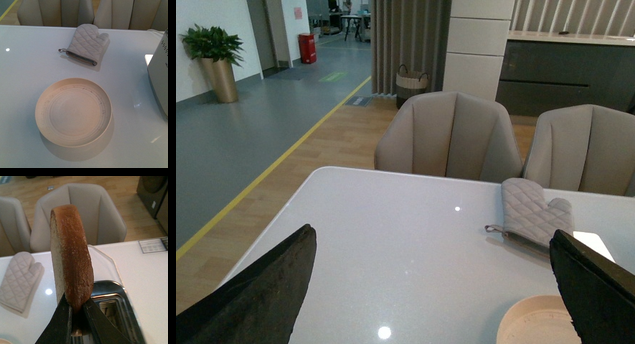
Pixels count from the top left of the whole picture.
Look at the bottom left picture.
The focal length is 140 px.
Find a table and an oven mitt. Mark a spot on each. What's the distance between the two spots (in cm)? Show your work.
Table: pixel (147, 274), depth ≈ 53.2 cm
Oven mitt: pixel (18, 280), depth ≈ 58.9 cm
Offset in the image plane ≈ 51.6 cm
Depth offset = 58.9 - 53.2 = 5.7 cm
Distance = √(offset in the image plane² + depth offset²) = √(51.6² + 5.7²) = 51.9 cm
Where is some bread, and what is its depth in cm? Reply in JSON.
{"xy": [72, 253], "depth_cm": 8.4}
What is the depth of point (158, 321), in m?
0.439
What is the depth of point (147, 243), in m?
0.610
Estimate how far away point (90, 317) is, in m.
0.070
